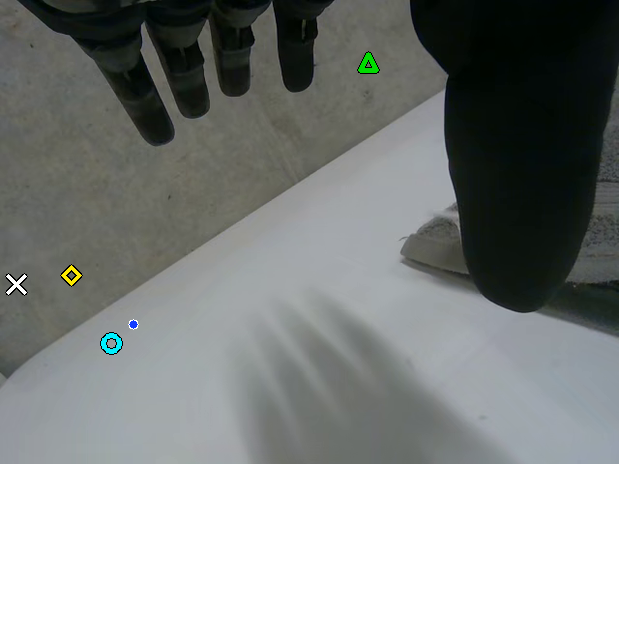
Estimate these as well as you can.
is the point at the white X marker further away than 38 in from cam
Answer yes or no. no
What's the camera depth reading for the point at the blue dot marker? 20.5 in
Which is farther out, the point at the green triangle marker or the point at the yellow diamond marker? the point at the green triangle marker
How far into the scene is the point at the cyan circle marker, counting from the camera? 19.7 in
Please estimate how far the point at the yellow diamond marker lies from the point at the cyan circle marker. 6.8 in
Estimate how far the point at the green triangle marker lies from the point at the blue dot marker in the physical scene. 24.4 in
